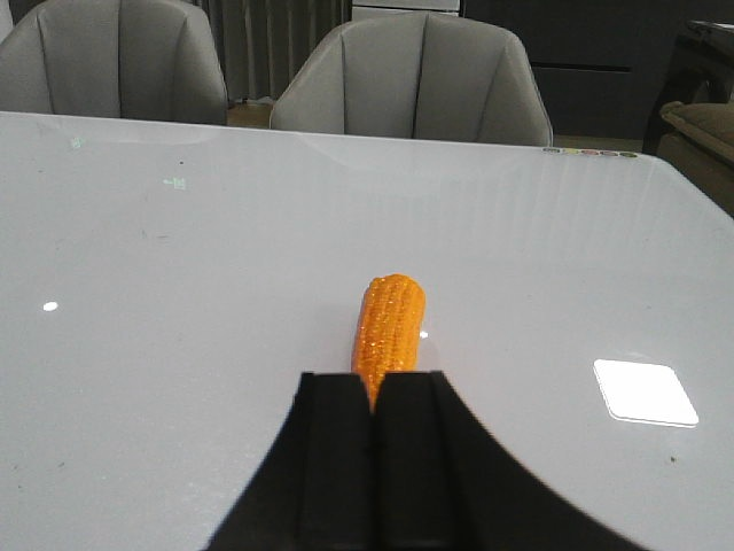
Is the surface at (518, 511) farther from the camera than the surface at (428, 270), or is it the other way around?
the surface at (428, 270)
Is the surface at (334, 260) or the surface at (52, 108) the nearer one?
the surface at (334, 260)
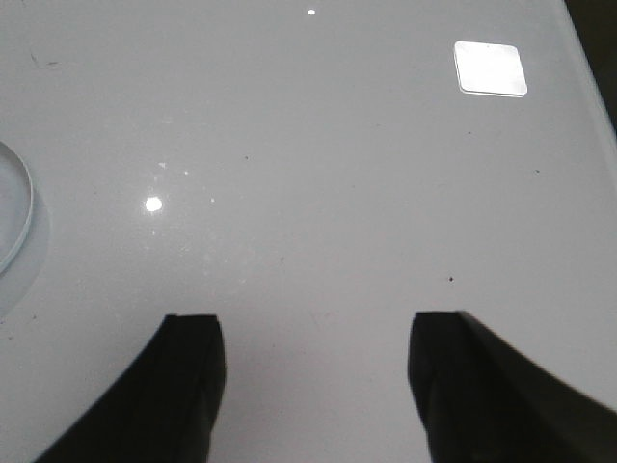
Is the surface at (68, 231) farther from the camera than the surface at (488, 35), or is it the other way around?
the surface at (488, 35)
Is the surface at (559, 383) or the surface at (404, 301) the nearer one?
the surface at (559, 383)
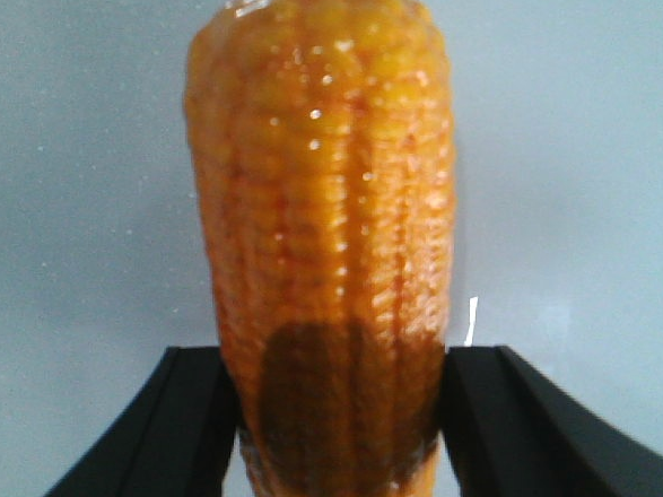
Is the surface at (255, 212) farther from the camera than the surface at (491, 219), or is it the other way around?
the surface at (491, 219)
Is the surface at (275, 307) or the surface at (190, 199) the nearer one?
the surface at (275, 307)
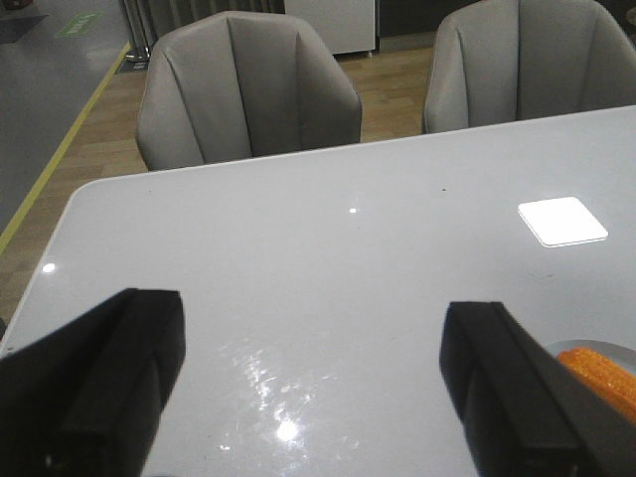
Is the surface at (304, 277) farther from the camera than the surface at (245, 364), or is it the other way around?
the surface at (304, 277)
Is the surface at (619, 184) or the surface at (211, 119) the nearer one?
the surface at (619, 184)
